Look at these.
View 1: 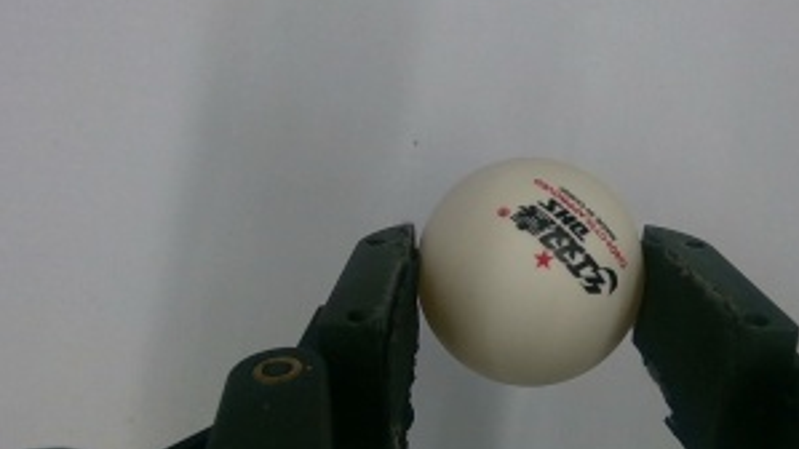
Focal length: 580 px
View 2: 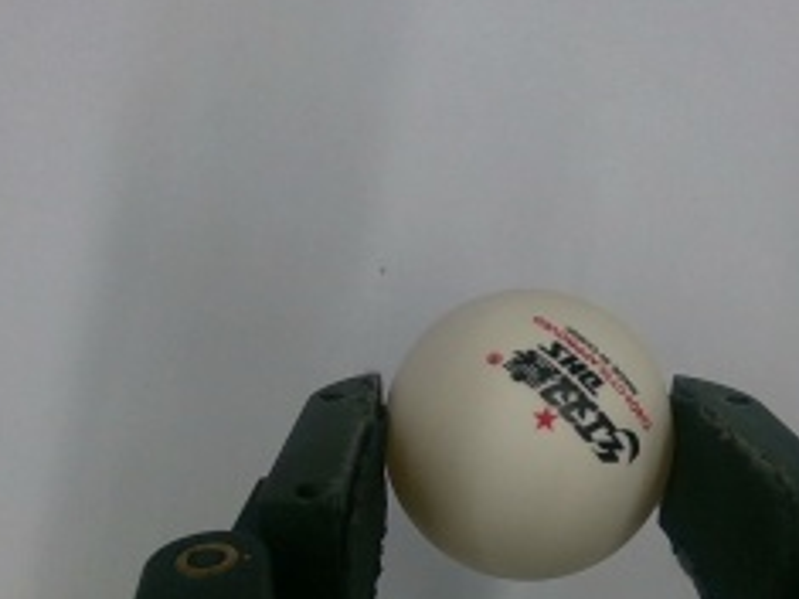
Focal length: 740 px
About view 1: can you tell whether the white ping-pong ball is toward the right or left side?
Right.
